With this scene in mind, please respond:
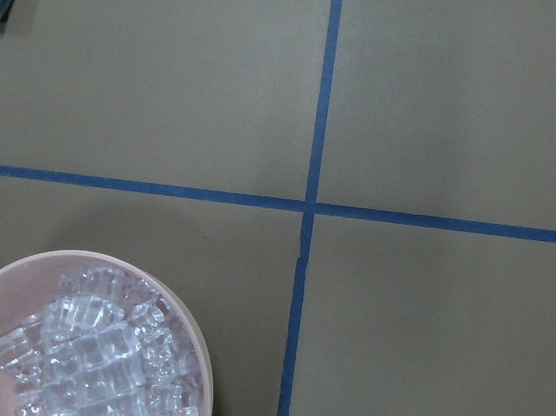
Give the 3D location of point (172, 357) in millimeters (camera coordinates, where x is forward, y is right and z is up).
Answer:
(318, -79, -112)

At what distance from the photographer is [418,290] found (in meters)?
0.36

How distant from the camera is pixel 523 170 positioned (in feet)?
1.18

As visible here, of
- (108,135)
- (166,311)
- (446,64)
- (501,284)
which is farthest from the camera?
(108,135)

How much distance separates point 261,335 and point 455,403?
0.17 m

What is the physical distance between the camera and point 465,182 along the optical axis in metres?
0.36

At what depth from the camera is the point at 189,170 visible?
391mm

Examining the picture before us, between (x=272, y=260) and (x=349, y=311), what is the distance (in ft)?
0.26

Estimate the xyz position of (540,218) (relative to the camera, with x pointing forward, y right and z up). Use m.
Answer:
(0.354, 0.222, -0.009)

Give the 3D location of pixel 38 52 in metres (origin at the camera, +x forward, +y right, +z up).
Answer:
(0.422, -0.239, 0.156)

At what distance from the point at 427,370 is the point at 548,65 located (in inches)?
11.32

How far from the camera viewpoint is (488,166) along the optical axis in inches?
14.29

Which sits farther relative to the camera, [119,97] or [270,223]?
[119,97]

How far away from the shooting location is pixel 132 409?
314 millimetres

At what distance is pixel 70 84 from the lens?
16.29 inches

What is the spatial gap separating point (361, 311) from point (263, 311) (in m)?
0.08

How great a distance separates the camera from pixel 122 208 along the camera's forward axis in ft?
1.29

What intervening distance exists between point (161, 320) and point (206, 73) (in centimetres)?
22.9

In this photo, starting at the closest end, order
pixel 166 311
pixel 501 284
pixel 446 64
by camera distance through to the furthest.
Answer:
pixel 166 311
pixel 501 284
pixel 446 64

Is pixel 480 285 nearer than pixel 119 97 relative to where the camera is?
Yes

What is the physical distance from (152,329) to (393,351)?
197mm

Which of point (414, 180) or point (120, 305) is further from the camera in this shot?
point (414, 180)

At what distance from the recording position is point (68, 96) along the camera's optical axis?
0.41 m
